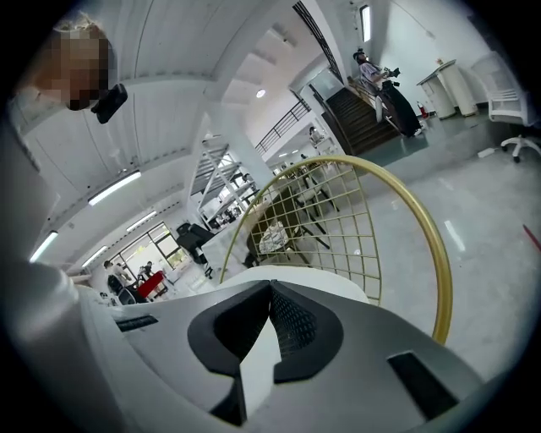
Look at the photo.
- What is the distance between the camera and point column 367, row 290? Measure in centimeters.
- Approximately 48.2 centimeters
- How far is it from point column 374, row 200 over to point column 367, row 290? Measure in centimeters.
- Approximately 92.8 centimeters
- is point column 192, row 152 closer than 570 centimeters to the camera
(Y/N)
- Y
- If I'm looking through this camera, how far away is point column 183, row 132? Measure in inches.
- Approximately 72.9 inches
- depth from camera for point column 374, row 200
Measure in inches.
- Approximately 41.1 inches
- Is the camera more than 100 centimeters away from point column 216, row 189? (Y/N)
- Y
